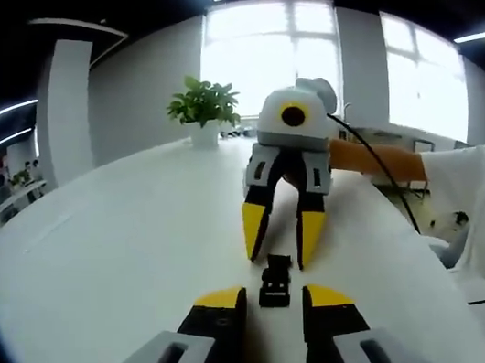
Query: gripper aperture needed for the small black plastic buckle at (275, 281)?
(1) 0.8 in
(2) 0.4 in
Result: 1
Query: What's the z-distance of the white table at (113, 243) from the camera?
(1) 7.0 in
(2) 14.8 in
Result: 1
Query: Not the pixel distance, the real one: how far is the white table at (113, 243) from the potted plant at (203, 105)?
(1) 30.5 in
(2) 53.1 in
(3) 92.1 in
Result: 1
